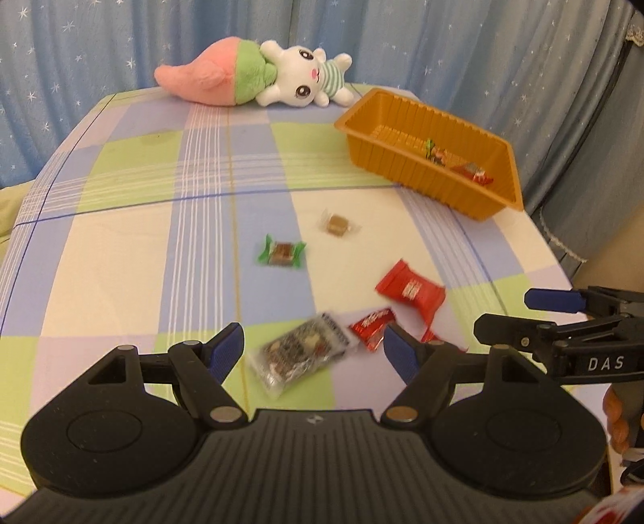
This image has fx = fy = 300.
What horizontal direction, left or right, takes the plush toy to the orange tray at <402, 168> in this picture?

right

The larger red packet at <410, 290> remains still. In the picture, must the plush toy travel down or up to get to it?

down

Which way must the orange tray at <402, 168> move to reach the green-ended candy, left or right?

left

Relative to where the blurred silver-and-dark packet at <301, 352> is, is the orange tray at <402, 168> closer to the lens or farther from it?

farther

Which horizontal direction in the frame leads the blurred silver-and-dark packet at <301, 352> to the orange tray at <402, 168>?

right

Which vertical direction in the frame gets the small red wrapper over to the orange tray at <402, 168>?

up

